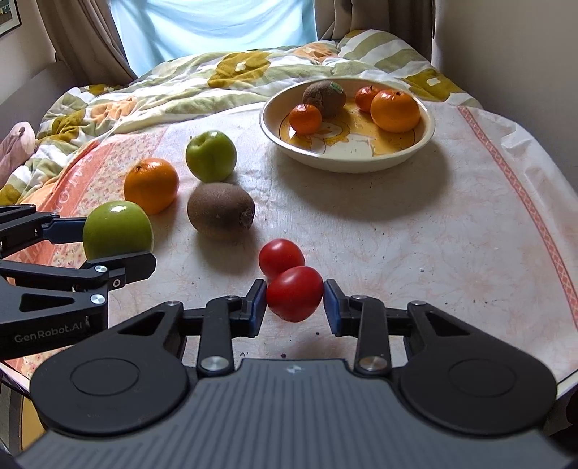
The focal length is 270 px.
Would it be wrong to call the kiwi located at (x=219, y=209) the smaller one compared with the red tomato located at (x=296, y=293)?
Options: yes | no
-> yes
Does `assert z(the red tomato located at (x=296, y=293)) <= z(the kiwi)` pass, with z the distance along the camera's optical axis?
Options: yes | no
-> yes
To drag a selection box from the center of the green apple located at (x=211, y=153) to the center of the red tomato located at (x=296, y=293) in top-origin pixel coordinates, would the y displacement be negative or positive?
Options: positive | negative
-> positive
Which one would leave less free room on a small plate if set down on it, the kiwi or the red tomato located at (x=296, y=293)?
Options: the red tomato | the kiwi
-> the kiwi
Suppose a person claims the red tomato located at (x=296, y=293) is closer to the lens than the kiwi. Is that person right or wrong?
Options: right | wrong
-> right
